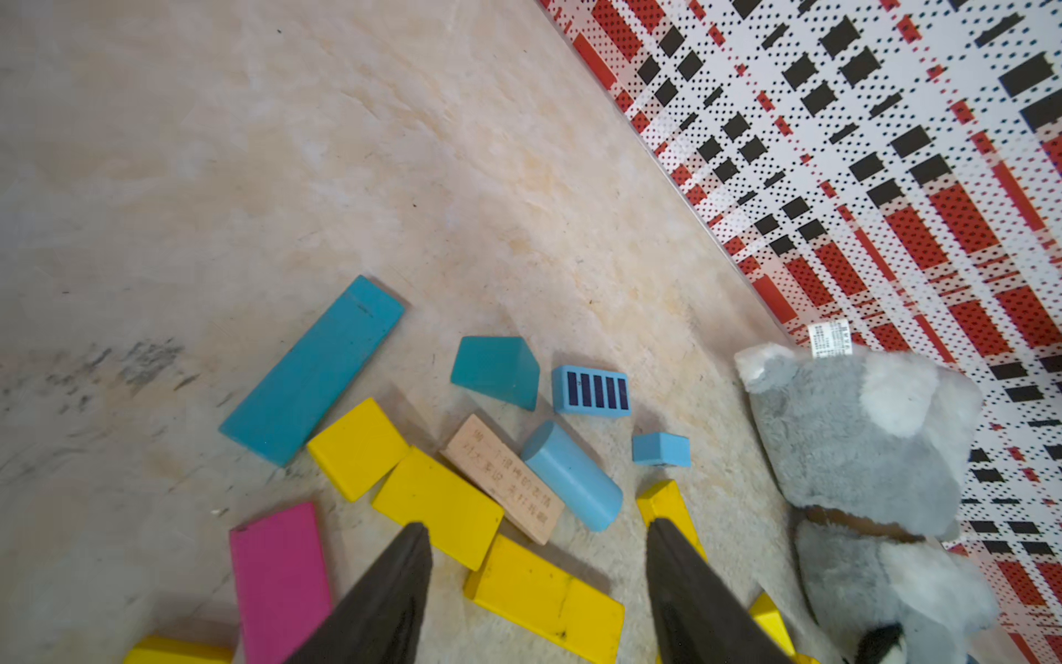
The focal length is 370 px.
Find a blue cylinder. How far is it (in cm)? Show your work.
Position in the image: (571, 474)
Endpoints: (556, 493), (592, 459)
Span in pixels = sqrt((592 - 556)**2 + (493 - 459)**2) = 50 px
Real span ~ 2.8 cm
Depth = focal length * real span / span in pixels = 370 * 2.8 / 50 = 20.7 cm
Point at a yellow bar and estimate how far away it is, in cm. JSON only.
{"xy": [543, 598], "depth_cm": 19.2}
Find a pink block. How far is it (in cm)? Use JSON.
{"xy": [277, 574], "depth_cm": 14.3}
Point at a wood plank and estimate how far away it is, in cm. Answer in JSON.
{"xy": [504, 480], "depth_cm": 20.3}
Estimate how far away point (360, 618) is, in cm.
6.4
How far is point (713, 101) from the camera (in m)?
0.410
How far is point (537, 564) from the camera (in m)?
0.196
